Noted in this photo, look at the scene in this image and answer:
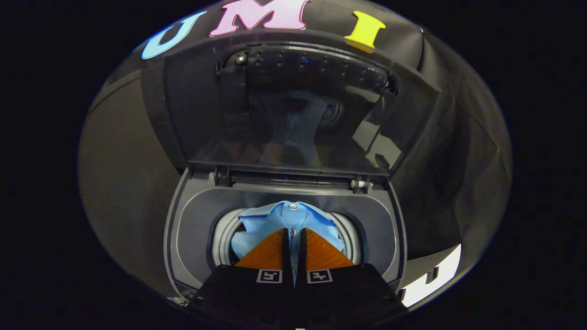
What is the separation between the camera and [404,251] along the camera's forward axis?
0.149 metres

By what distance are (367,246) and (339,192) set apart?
126 millimetres

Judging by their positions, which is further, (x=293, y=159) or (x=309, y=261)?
(x=293, y=159)

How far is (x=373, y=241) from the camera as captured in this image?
201 mm

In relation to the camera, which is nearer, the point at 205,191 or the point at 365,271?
the point at 365,271

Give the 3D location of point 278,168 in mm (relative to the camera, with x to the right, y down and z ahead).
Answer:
(-27, -4, 219)

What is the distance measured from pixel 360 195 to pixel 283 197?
0.397 ft

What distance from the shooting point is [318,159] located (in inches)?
8.23

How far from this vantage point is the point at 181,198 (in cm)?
17.7

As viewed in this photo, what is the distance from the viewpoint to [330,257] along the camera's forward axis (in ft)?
0.286

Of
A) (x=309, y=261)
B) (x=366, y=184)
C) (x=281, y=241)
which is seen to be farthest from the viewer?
(x=366, y=184)

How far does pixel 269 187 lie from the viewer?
0.217m

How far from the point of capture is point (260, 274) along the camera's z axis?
62mm

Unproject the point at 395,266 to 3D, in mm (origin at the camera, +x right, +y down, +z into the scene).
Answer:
(149, 165, 140)

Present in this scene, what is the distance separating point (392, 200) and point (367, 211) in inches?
2.02

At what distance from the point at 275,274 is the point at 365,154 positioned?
201 millimetres

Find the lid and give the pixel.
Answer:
[294,110]

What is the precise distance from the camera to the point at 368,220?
0.227 metres
